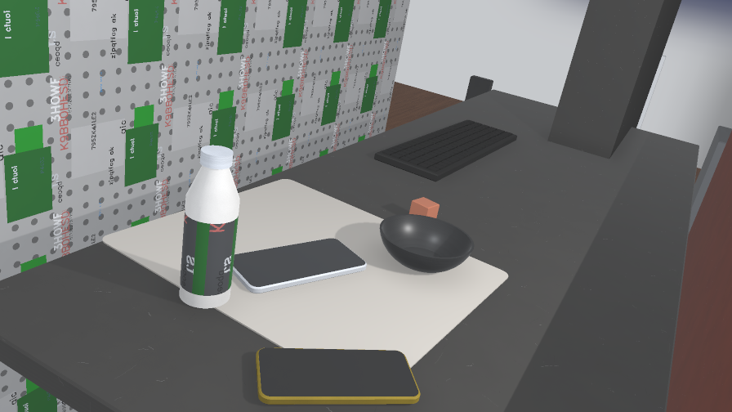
[INFO] sensor-to-keyboard at pixel (446, 150) distance: 48.7 inches.
[INFO] depth reading for the phone at pixel (334, 377): 22.1 inches.
[INFO] line length the bottle at pixel (210, 231) to the bowl at pixel (425, 243): 13.2 inches.
[INFO] farther target (the spot at pixel (177, 250), the spot at pixel (56, 18)): The spot at pixel (56, 18).
